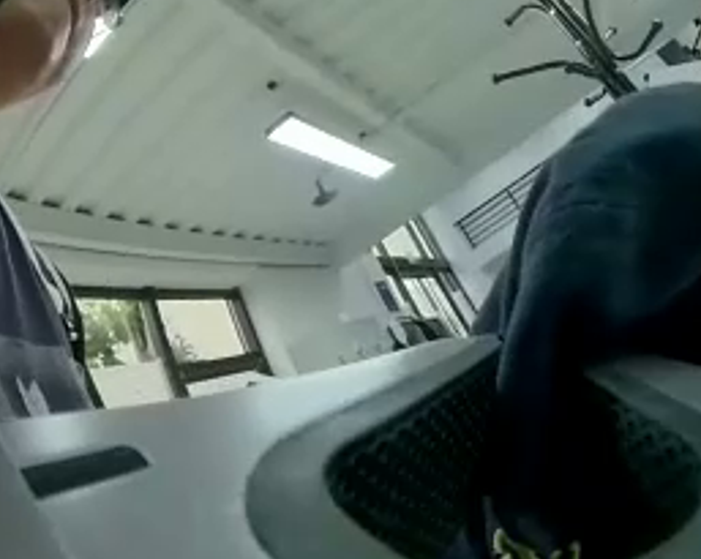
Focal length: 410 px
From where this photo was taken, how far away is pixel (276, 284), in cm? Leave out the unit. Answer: 442.5
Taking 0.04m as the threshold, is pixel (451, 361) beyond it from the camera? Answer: Yes
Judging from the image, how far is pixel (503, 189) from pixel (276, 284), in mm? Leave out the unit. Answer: 3654
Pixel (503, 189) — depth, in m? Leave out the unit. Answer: 5.990
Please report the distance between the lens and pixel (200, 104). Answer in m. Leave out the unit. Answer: 2.354
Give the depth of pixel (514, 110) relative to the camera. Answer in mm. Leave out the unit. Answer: 3654
